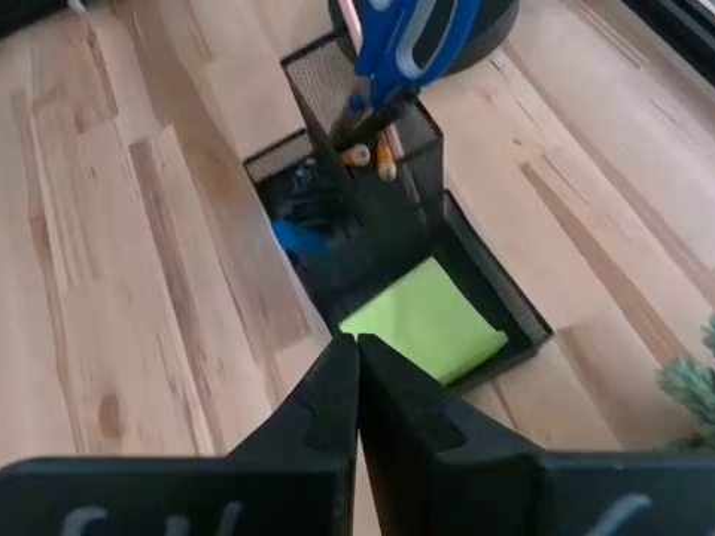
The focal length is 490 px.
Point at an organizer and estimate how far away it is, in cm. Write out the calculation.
Position in the image: (407, 225)
Edge pixels: (296, 269), (443, 187)
Apparent size = √((443 - 296)² + (269 - 187)²) = 168 px
Actual size ≈ 9.8 cm
Depth = focal length × actual size / apparent size = 490 × 9.8 / 168 = 28.6 cm
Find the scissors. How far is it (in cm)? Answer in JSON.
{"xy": [391, 73], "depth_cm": 24.6}
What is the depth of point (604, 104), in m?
0.337
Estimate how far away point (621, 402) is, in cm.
26.8
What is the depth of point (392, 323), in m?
0.303
